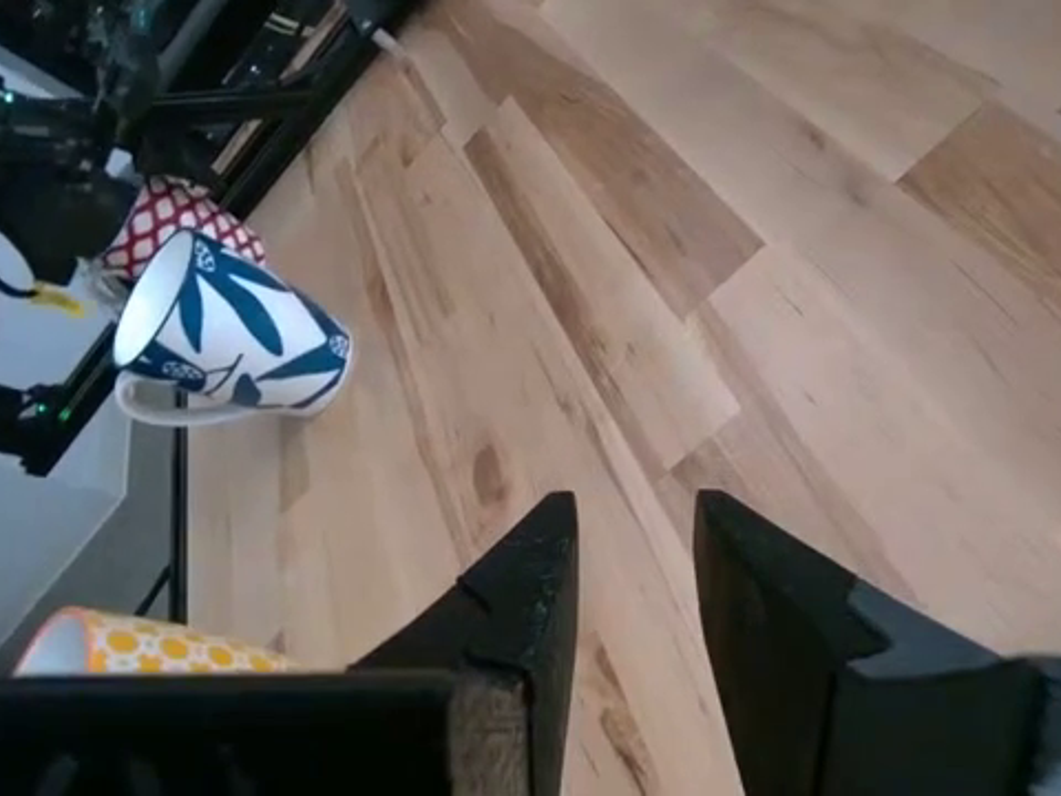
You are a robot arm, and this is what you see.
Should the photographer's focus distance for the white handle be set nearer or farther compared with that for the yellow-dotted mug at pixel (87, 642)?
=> Farther.
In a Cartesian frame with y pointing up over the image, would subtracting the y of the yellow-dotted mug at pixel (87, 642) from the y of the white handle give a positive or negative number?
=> Positive.
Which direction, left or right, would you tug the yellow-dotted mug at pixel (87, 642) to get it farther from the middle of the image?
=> Left.
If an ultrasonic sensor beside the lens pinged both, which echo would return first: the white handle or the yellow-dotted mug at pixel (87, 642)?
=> The yellow-dotted mug.
